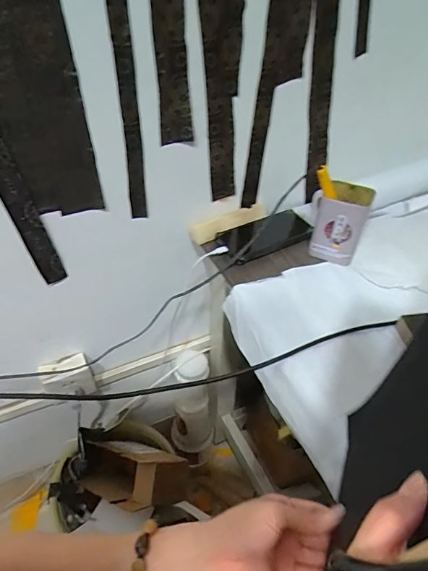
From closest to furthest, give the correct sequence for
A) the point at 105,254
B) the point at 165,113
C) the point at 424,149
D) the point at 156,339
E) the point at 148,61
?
the point at 148,61, the point at 165,113, the point at 105,254, the point at 424,149, the point at 156,339

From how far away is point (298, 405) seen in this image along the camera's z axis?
20.46 inches

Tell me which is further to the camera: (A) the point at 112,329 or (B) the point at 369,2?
(A) the point at 112,329

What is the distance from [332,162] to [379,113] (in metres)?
0.108

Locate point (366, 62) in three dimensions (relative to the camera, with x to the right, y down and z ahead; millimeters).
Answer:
(238, -349, 637)

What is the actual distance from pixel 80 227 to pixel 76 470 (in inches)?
21.57

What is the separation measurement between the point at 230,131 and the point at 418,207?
40.5 centimetres

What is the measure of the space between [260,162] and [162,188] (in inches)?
6.94

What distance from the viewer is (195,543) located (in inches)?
14.09

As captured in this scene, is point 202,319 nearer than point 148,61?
No

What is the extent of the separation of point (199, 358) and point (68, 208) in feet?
1.529

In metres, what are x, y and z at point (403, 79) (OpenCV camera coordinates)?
(0.311, -0.339, 0.668)

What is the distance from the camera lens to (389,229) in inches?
31.33

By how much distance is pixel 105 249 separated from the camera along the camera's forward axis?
2.145 feet

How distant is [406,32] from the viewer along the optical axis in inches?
24.52

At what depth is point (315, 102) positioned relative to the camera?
65.1 cm

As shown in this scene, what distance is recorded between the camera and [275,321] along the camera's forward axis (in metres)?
0.604

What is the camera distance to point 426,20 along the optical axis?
621 mm

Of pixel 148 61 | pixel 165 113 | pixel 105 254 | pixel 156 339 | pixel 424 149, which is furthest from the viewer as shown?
pixel 156 339

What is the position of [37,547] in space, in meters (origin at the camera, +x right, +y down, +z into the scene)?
(-0.153, 0.226, 0.352)

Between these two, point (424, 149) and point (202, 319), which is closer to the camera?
point (424, 149)

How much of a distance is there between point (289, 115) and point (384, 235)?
31.8 centimetres

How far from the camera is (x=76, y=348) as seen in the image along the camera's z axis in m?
0.773
